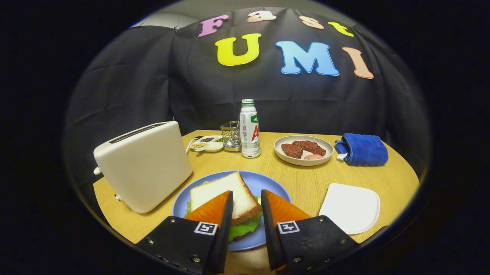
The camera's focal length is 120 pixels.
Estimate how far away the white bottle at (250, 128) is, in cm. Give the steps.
Real span ≈ 6.1 cm
Edge pixels: (239, 129), (258, 128)
Span in pixels = √((258 - 239)² + (129 - 128)²) = 19 px
Depth = focal length · real span / span in pixels = 120 · 6.1 / 19 = 38.5 cm
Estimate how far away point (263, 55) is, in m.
0.570
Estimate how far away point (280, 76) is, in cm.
60.1
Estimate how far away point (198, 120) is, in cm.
81.5
